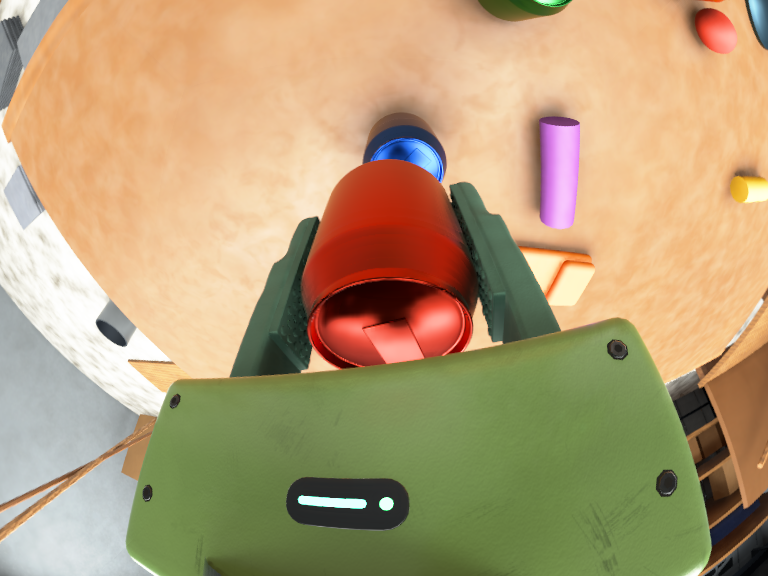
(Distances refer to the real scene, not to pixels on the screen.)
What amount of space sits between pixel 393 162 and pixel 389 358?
0.080m

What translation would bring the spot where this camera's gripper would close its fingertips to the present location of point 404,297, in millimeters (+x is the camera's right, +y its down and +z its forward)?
(4, 40, -61)

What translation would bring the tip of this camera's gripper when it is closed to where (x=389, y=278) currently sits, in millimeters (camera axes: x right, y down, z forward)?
(0, 35, -69)

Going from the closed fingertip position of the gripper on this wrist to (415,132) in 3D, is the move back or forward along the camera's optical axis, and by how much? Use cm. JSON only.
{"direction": "forward", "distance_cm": 3.7}

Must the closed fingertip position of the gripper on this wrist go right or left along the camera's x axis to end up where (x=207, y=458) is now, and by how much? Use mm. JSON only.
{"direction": "left", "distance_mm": 36}

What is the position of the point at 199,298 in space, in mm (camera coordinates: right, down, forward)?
(-289, 16, 400)

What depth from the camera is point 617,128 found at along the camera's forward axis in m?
0.215

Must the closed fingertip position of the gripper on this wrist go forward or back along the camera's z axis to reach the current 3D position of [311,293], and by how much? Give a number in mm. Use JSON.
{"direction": "back", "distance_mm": 55}

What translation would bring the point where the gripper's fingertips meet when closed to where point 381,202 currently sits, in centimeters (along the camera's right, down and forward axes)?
(-0.2, 1.1, -5.1)

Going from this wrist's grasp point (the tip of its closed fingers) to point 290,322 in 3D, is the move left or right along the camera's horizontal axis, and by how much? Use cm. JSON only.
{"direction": "left", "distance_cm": 3.2}

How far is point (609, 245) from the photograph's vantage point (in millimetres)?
322

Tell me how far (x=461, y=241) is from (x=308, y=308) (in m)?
0.053

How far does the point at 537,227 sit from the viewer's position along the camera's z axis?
31.2 cm

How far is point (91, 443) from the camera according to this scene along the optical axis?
2675 millimetres

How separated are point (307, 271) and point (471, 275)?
0.050 metres

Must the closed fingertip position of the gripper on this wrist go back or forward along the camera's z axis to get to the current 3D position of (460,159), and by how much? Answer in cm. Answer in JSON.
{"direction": "forward", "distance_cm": 12.1}

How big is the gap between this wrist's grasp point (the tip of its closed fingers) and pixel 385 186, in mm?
42

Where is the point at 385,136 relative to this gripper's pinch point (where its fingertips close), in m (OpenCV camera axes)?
(-0.001, -0.064, 0.039)

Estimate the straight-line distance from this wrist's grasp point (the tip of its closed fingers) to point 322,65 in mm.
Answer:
174

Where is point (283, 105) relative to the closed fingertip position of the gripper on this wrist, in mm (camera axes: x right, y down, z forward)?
(-94, -130, 83)
